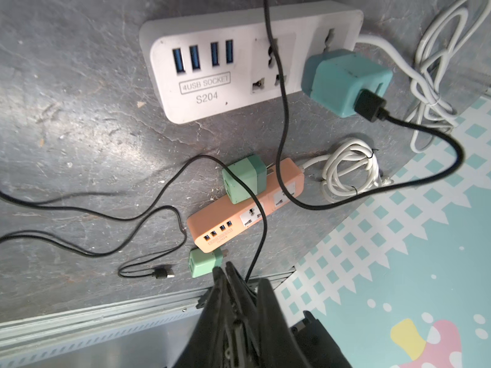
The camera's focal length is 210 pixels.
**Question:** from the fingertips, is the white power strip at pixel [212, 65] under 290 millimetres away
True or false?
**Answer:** true

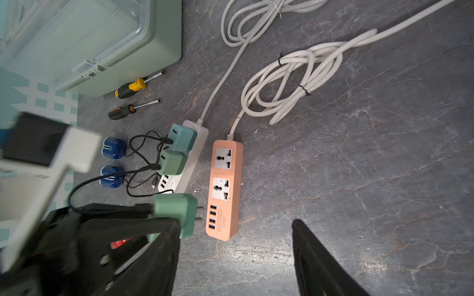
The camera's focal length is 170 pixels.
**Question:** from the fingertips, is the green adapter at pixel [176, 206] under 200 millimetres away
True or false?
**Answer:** true

